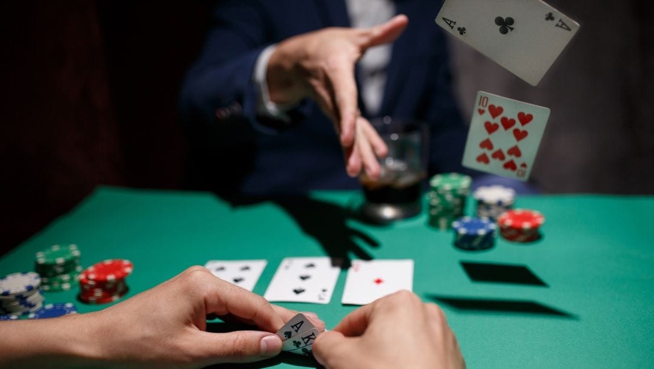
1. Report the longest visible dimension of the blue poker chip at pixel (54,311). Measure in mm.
36 mm
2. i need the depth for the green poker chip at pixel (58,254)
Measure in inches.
27.1 in
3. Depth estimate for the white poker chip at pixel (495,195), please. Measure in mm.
756 mm
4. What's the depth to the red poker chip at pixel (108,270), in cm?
65.7 cm
